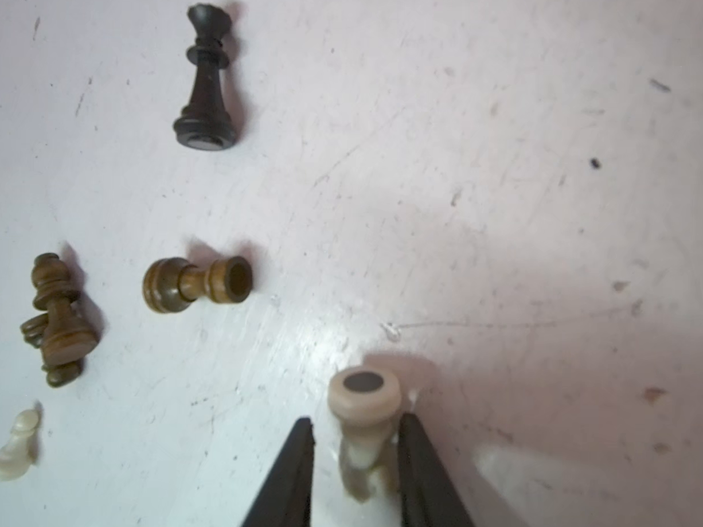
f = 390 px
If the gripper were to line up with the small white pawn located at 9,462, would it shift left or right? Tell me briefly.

That's left.

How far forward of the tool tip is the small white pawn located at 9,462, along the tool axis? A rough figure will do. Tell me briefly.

I'd say 40 millimeters.

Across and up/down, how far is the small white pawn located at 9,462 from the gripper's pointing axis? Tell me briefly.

Move 151 millimeters left and 74 millimeters down.

